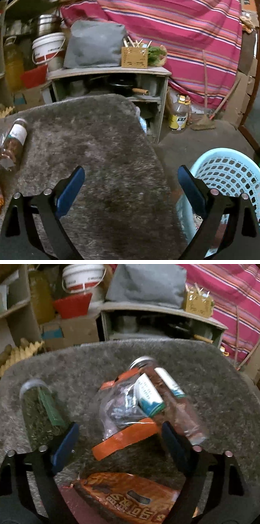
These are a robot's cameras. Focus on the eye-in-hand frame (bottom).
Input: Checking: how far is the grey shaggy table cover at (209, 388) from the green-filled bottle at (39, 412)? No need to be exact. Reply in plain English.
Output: Estimated: 29 cm.
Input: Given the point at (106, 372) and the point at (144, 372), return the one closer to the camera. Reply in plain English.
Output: The point at (144, 372).
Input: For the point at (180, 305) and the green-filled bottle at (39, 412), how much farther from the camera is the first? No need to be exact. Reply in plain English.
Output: About 42 cm.
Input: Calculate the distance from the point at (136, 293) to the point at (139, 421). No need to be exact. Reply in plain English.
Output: Best guess: 76 cm.
